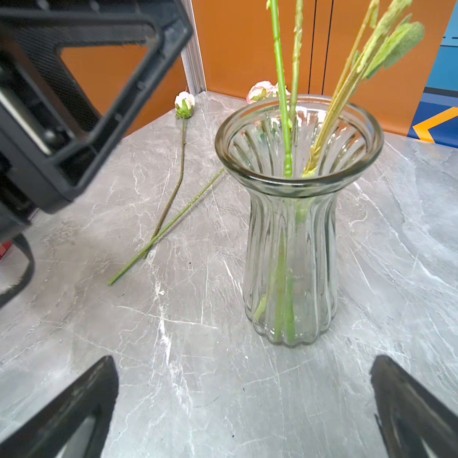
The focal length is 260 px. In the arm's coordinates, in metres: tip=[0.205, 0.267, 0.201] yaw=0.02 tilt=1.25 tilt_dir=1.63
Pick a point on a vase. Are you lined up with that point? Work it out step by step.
Vase: at (289, 282)
Going straight down, the gripper lands at: (266, 441)
Error right in the picture ≈ 0.029 m
Error up in the picture ≈ 0.079 m
Picture right, in the arm's axes = (cos(yaw), sin(yaw)) = (cos(0.02), sin(0.02)) = (1.000, 0.020)
Picture up, in the arm's axes = (-sin(yaw), cos(yaw)) = (-0.020, 1.000)
Move = error right · picture right + error up · picture up = 0.029 · (1.000, 0.020) + 0.079 · (-0.020, 1.000) = (0.027, 0.080) m
Target = tip + move = (0.205, 0.267) + (0.027, 0.080) = (0.232, 0.347) m
Distance to move = √(0.027² + 0.080²) = 0.084 m
Lined up (within 0.02 m)? 0.084 ≥ 0.02, so no
